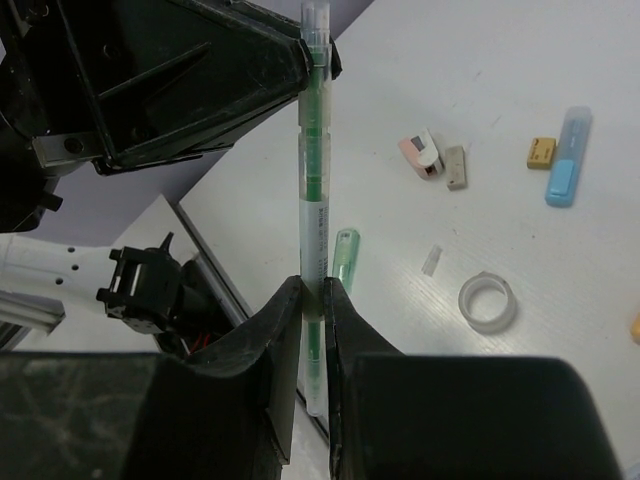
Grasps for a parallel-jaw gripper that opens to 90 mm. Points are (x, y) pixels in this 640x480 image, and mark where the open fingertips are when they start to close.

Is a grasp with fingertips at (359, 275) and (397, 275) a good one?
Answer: No

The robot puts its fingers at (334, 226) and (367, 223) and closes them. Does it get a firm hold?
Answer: No

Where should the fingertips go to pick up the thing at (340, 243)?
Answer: [[329, 255], [363, 253]]

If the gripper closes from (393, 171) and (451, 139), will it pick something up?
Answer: Yes

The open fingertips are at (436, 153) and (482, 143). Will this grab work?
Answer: No

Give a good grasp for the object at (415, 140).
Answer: [[401, 168], [445, 147]]

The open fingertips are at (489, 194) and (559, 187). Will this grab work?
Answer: No

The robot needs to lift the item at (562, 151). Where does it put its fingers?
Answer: [[519, 152], [595, 156]]

